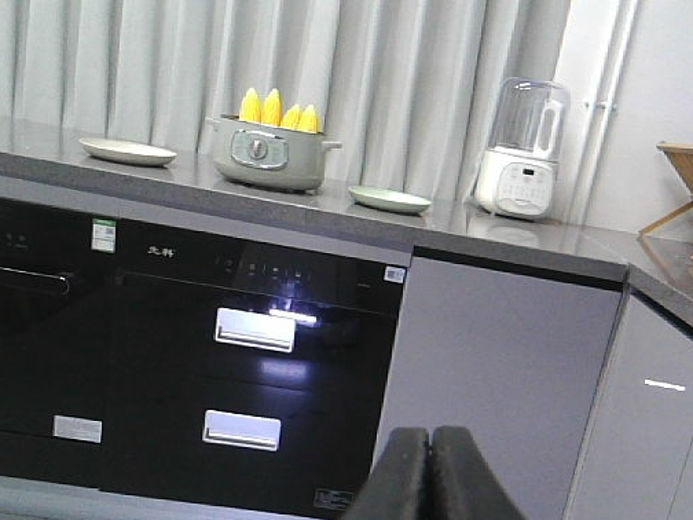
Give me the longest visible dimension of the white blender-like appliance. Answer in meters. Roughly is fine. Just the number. 0.4
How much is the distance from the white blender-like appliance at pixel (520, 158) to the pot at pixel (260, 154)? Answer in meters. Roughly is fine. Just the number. 0.7
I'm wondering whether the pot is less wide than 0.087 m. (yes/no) No
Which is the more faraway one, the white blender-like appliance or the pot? white blender-like appliance
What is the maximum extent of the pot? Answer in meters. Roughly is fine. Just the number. 0.2
